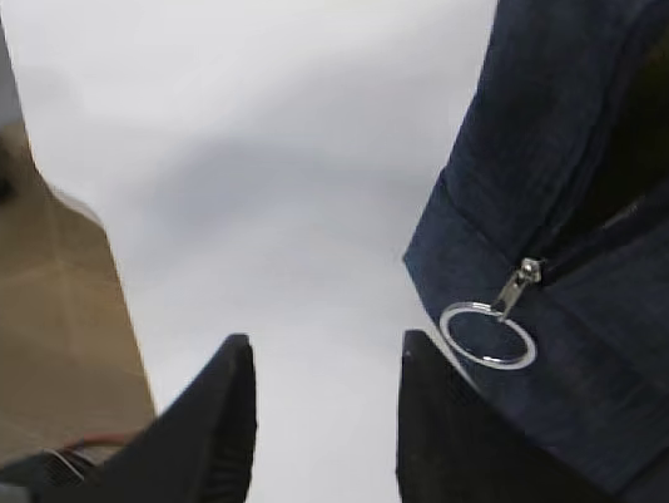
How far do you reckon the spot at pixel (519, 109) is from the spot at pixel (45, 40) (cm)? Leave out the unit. 36.4
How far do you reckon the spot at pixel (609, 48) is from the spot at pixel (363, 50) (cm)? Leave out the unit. 27.9
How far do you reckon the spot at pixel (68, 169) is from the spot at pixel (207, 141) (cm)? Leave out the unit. 7.7
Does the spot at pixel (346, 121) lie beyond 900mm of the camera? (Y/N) N
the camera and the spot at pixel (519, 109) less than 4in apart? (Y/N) N
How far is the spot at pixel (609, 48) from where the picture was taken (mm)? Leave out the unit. 135
